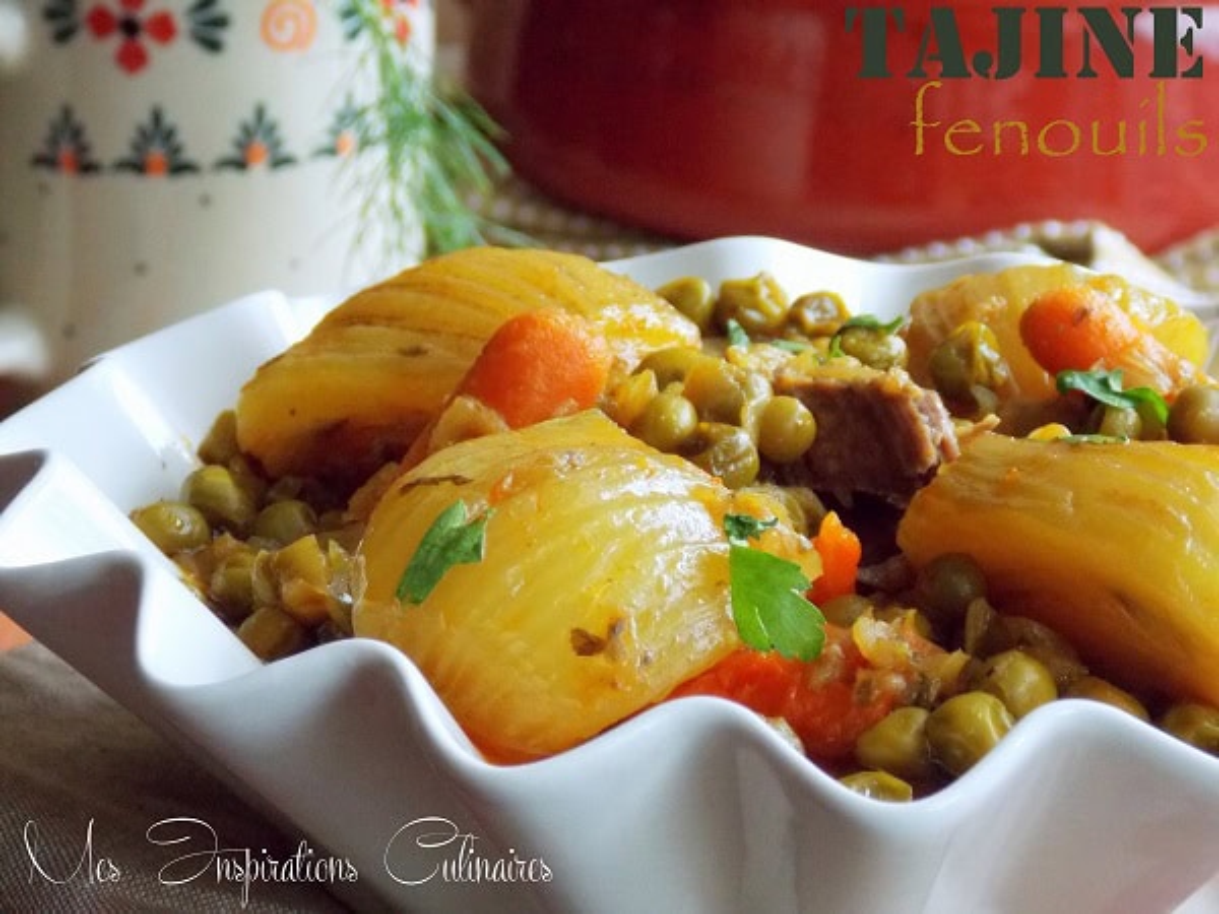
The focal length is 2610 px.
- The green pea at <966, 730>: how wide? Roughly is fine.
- 1 cm
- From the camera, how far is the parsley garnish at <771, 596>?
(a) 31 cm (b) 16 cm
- (a) 31 cm
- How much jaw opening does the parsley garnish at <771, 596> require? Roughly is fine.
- 1 cm
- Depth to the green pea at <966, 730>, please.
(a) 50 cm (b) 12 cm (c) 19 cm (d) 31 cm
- (d) 31 cm
